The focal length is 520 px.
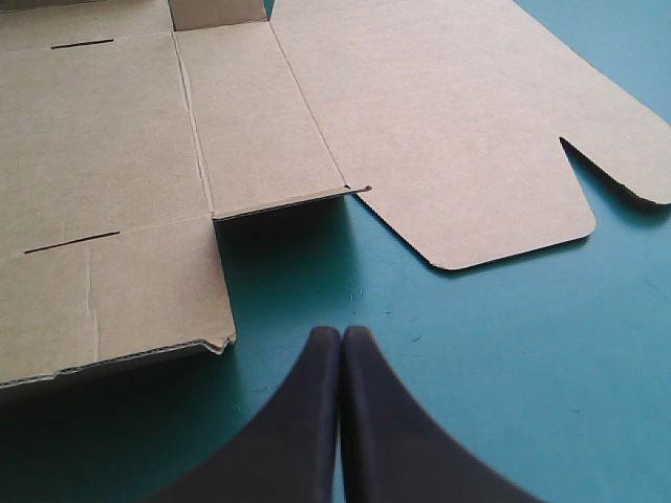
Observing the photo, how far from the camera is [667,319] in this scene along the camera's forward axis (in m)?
0.226

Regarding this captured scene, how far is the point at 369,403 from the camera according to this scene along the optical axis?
3.34 inches

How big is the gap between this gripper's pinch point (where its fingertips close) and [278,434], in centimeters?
4.8

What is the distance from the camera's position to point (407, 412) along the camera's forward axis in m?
0.083

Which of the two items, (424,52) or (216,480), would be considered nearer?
(216,480)

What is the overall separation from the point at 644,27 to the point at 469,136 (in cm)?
22.7

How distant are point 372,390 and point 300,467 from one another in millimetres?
25

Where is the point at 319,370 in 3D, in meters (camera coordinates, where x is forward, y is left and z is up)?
(0.095, 0.003, -0.026)

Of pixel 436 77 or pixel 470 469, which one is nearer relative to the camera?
pixel 470 469

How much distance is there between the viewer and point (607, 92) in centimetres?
34.0

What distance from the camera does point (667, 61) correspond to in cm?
38.0

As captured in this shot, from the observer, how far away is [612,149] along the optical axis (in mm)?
299

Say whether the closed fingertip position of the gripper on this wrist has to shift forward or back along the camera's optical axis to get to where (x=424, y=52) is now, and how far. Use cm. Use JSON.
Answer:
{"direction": "forward", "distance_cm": 24.1}

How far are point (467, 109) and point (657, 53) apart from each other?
0.181m

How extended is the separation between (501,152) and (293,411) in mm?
245

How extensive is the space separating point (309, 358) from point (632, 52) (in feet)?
1.300

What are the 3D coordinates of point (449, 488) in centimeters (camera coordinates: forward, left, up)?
(6.2, -1.4, -3.1)

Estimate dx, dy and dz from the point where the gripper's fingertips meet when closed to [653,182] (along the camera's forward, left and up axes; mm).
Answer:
(159, -170, 56)

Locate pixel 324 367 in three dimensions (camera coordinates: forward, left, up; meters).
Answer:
(0.097, 0.002, -0.026)

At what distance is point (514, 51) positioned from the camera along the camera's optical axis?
0.369 metres

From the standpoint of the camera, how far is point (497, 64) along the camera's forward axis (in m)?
0.357

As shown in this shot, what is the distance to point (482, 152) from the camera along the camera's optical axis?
29.3cm

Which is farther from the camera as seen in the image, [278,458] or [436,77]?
[436,77]

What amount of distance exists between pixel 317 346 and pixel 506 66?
1.012 ft
